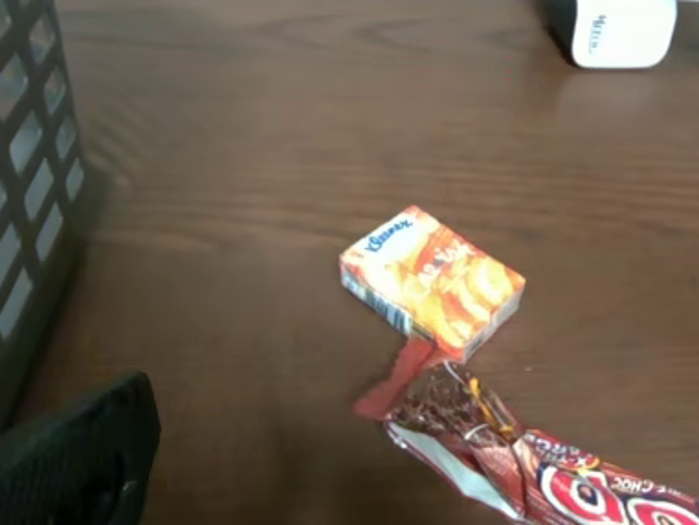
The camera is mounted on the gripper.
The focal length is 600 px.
Question: How far away along the pointing direction is the packet near 510,467 from the gripper fingertips, in cm?
Answer: 7.8 cm.

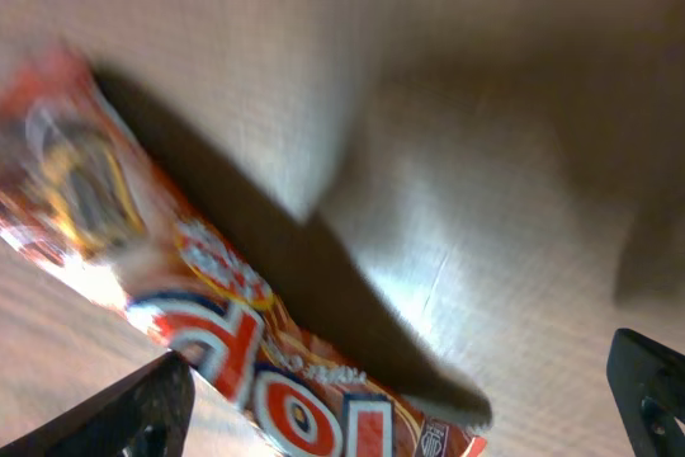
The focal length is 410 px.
Question: How far away along the pointing direction is the packet near 88,210 from the gripper fingertips, in cm?
Answer: 2.5 cm.

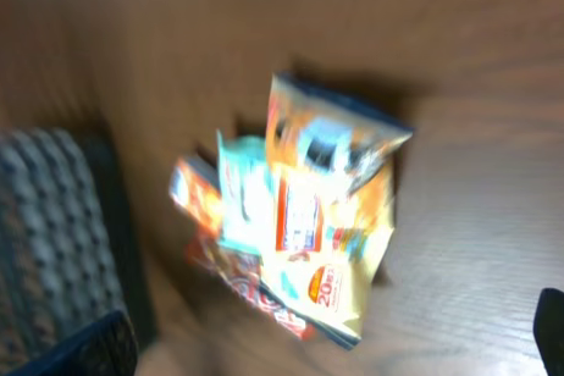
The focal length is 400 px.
Question: How far away along the pointing direction is the packet near 333,137 from the gripper fingertips, in cm?
Answer: 20.7 cm.

